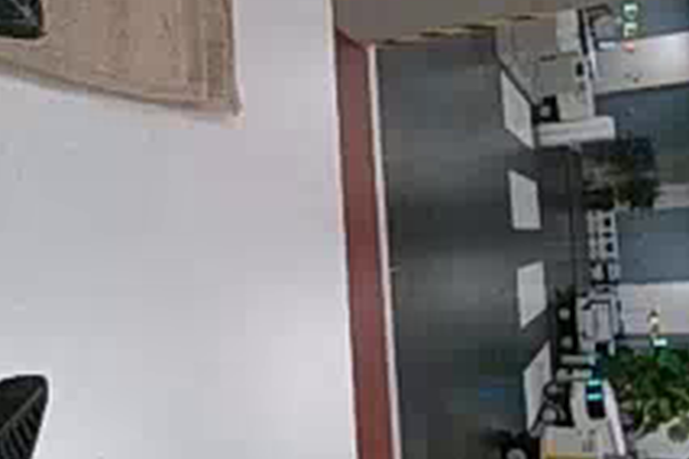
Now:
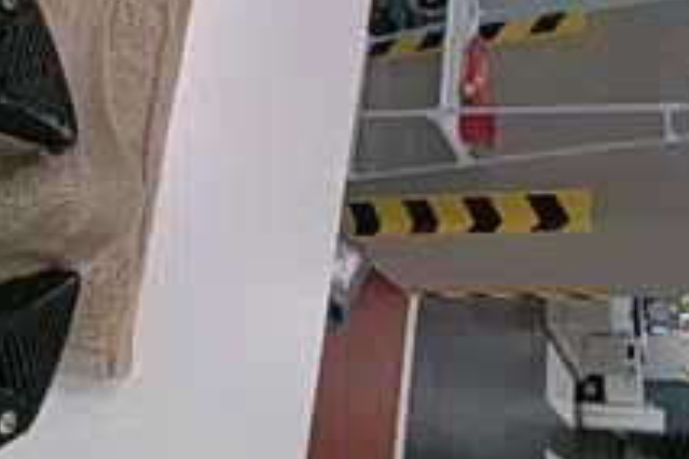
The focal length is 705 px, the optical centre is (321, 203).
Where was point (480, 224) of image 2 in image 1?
out of view
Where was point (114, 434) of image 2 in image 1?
[244, 98]
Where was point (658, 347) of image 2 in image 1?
[605, 61]
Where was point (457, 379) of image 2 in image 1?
[422, 120]
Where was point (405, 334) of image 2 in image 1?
[369, 85]
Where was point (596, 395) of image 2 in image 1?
[551, 116]
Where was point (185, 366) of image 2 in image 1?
[266, 61]
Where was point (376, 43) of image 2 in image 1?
out of view
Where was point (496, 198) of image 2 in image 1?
out of view
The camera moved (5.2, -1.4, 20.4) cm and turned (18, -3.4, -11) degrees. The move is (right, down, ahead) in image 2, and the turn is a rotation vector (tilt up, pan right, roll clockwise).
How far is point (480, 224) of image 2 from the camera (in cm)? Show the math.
In image 1: out of view, so can't triangulate
Depth by eye ≈ 209.7 cm
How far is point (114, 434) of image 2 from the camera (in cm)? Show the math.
In image 1: (244, 98)
Lens distortion: small
Corrected for the turn = (244, 98) rotated by (-18, 3.4, 11) degrees = (286, 311)
Parallax in x = 286 - 114 = 172 px
Pixels from centre = 286 - 321 = -35 px
Depth = (focal length · move right - pixels from centre · move ahead) / parallax = (705 · 5.2 - (-35) · 20.4) / 172 = (3666 - (-714)) / 172 = 4380 / 172 = 25.5 cm
